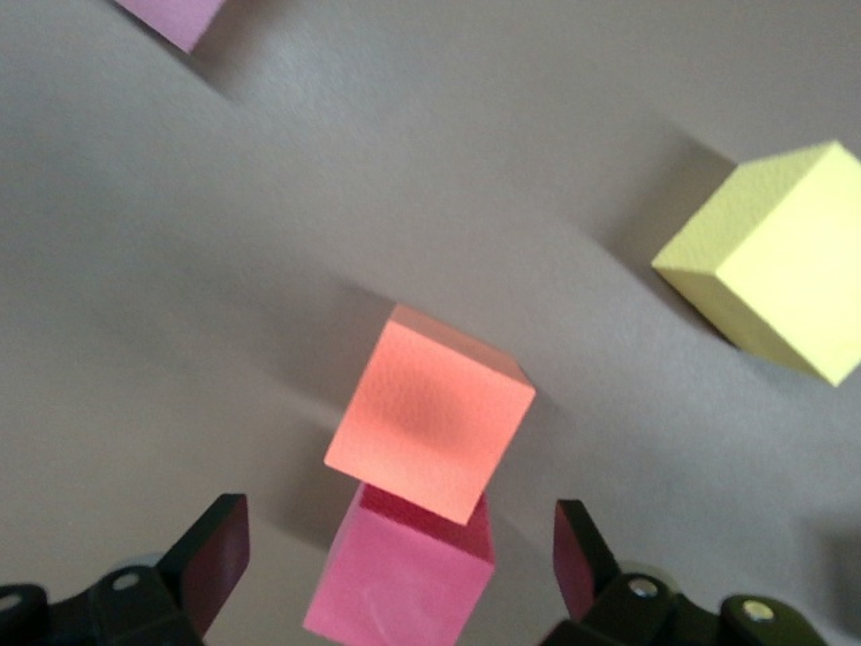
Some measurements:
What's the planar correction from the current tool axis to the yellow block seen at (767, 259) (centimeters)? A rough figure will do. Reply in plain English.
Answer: The sideways and vertical offset from the gripper's axis to the yellow block seen at (767, 259) is 13 cm right and 8 cm up.
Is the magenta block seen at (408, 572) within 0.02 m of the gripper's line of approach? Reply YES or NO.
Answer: NO
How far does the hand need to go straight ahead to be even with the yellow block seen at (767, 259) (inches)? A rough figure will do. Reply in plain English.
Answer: Depth-wise, along the approach, the yellow block seen at (767, 259) lies in front of the fingers by 1 in.
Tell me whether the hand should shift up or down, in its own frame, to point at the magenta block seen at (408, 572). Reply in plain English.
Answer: In the end effector's frame, pointing straight at the magenta block seen at (408, 572) requires the gripper to move down.
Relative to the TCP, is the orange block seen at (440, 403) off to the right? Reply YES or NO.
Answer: YES
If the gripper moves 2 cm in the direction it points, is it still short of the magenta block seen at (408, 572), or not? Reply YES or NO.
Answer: YES
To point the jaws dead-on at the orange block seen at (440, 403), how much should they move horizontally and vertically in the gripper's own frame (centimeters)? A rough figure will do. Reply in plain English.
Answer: The sideways and vertical offset from the gripper's axis to the orange block seen at (440, 403) is 1 cm right and 3 cm up.
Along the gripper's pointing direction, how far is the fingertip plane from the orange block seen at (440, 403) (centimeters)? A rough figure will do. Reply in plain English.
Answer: To be level with the orange block seen at (440, 403), the gripper must still advance 3 cm.
